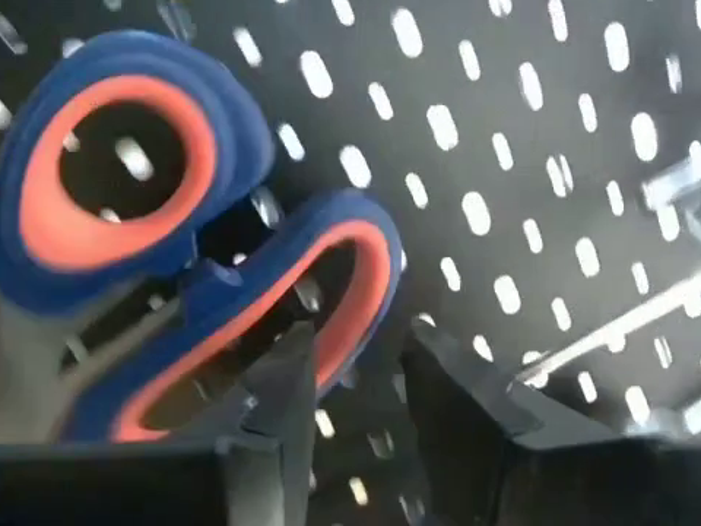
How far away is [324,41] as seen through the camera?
119mm

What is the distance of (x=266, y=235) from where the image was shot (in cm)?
12.5

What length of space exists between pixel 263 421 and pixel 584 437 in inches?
1.58

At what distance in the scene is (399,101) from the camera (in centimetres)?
12.5

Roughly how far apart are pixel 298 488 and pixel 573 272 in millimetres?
101

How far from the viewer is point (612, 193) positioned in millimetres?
135

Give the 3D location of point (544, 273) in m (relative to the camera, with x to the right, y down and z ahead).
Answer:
(0.055, 0.003, 0.138)

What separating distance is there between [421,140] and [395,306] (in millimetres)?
47

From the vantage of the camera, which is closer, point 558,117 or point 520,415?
point 520,415

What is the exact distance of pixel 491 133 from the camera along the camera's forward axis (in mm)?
128

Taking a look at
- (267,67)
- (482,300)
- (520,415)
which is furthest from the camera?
(482,300)

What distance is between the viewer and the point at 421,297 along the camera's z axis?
0.454 feet

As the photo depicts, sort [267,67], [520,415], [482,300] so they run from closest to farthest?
1. [520,415]
2. [267,67]
3. [482,300]

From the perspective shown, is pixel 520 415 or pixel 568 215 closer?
pixel 520 415

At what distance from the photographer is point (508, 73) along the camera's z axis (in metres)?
0.125

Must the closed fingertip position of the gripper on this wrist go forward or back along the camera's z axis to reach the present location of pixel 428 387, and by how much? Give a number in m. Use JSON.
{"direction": "back", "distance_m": 0.026}

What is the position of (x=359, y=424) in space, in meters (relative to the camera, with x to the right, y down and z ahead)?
(0.003, 0.048, 0.141)

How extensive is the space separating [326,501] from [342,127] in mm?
110

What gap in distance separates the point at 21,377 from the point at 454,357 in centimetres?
11.1

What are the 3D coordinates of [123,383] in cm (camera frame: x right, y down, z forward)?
(-5.9, 3.2, 12.1)

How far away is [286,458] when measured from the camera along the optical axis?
0.066m

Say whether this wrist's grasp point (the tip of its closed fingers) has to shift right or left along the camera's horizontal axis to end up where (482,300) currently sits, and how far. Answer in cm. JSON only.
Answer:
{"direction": "right", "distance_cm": 3.2}

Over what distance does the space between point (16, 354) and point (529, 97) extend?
150mm

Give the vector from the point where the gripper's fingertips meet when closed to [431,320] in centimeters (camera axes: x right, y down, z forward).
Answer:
(1.7, -0.1, 2.9)

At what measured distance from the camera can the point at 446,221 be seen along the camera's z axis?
133 millimetres

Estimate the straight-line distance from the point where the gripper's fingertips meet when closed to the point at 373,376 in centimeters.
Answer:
3.2

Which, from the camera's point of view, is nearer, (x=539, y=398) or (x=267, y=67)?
(x=539, y=398)
